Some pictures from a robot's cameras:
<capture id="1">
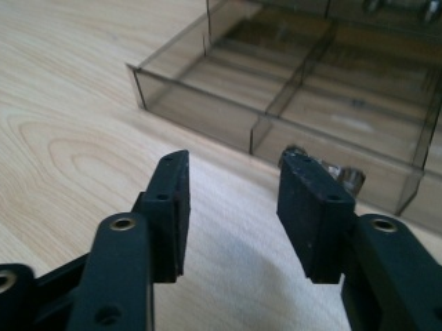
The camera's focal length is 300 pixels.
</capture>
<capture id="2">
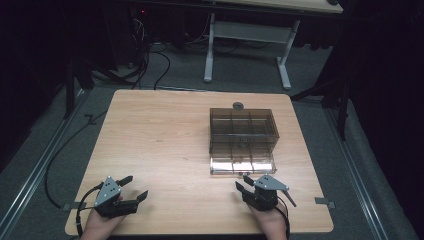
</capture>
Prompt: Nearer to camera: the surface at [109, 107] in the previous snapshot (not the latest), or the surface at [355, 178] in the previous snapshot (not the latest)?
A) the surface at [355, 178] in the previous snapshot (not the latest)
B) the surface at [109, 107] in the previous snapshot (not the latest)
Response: A) the surface at [355, 178] in the previous snapshot (not the latest)

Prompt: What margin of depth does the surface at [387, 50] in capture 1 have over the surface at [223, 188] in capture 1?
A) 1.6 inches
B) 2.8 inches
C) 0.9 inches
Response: B) 2.8 inches

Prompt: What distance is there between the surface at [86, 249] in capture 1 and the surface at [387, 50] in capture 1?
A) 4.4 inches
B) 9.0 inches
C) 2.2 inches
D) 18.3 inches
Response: B) 9.0 inches

